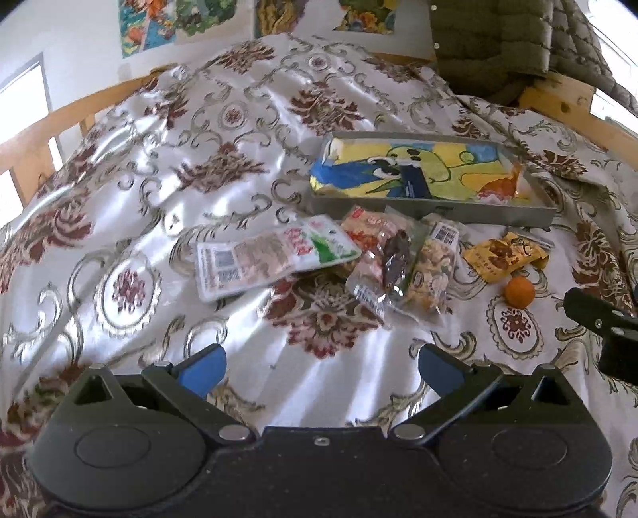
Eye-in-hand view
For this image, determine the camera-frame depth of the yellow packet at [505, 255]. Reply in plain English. Maybe 30.0 cm.
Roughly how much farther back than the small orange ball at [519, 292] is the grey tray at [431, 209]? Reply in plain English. About 9.3 cm further away.
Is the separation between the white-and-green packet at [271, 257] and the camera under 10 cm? No.
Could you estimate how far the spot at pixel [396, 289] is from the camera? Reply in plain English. It's roughly 26.5 cm from the lens.
